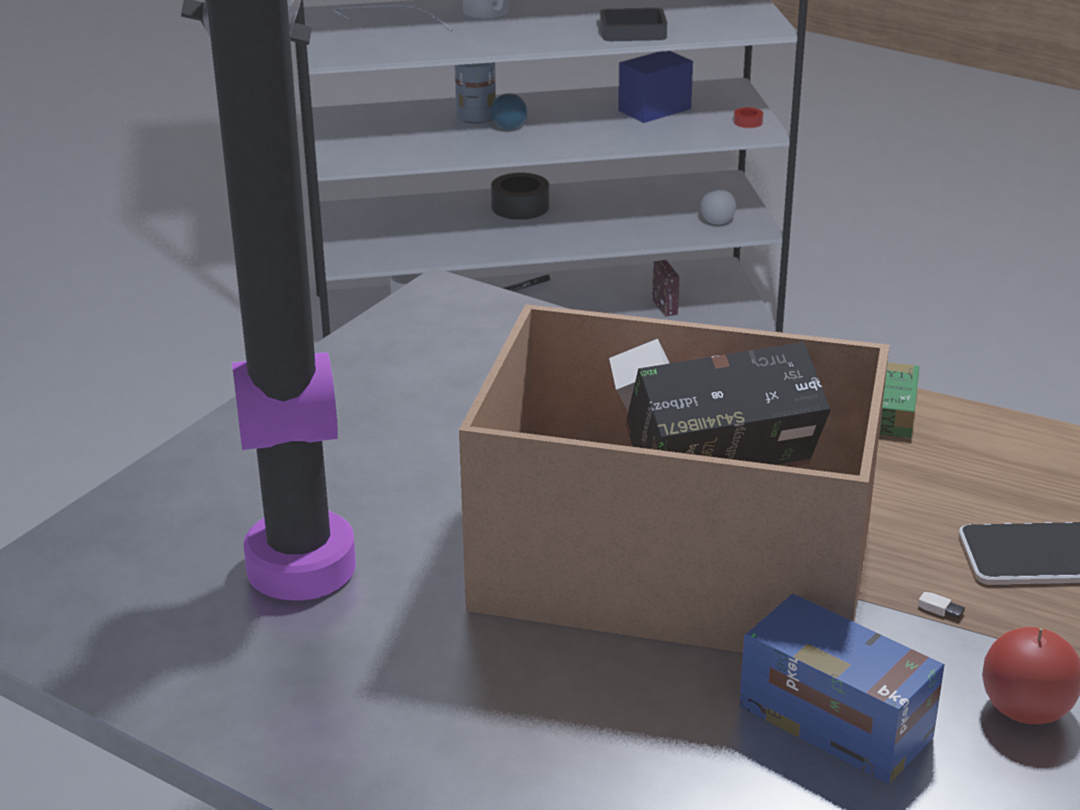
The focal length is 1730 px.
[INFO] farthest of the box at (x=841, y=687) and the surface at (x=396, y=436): The surface at (x=396, y=436)
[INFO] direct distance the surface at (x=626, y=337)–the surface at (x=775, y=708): 1 foot
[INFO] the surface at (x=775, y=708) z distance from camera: 4 feet
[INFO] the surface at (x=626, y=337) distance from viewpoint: 5 feet
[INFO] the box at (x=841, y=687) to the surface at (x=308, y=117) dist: 6 feet
